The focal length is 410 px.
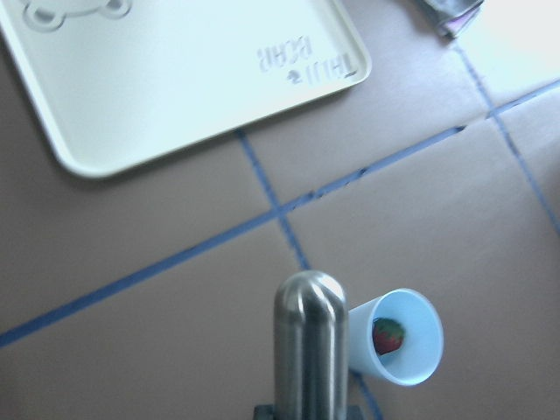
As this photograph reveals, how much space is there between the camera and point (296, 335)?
0.12m

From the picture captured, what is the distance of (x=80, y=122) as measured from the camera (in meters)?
0.36

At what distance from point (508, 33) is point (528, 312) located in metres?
0.43

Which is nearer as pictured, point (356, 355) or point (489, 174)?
point (356, 355)

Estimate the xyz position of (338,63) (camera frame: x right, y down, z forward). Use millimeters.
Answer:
(69, -179, 488)

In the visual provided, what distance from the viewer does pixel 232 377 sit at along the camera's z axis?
1.163ft

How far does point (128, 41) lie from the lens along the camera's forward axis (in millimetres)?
396

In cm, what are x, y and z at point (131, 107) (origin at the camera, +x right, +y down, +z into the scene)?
(-13.9, -9.9, 38.1)

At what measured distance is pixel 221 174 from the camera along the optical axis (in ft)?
1.31

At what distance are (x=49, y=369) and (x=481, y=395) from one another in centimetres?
42.5

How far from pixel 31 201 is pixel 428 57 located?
502 millimetres

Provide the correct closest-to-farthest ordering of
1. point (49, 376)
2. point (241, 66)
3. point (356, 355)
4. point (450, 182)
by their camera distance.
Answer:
point (49, 376) → point (356, 355) → point (241, 66) → point (450, 182)

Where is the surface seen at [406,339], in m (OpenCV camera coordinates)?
(0.122, 0.123, 0.394)

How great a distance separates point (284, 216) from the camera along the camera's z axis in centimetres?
41.3

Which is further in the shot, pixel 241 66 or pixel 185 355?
pixel 241 66

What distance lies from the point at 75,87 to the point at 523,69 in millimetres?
625

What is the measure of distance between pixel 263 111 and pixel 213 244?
15.3 cm

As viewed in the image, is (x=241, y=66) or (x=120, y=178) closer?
(x=120, y=178)

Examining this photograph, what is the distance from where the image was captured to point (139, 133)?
37.7 cm

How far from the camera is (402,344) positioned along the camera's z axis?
392 mm

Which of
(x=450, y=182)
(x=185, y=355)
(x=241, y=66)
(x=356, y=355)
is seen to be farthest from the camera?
(x=450, y=182)

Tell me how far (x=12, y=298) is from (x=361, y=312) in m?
0.29

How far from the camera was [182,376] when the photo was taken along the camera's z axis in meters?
0.34
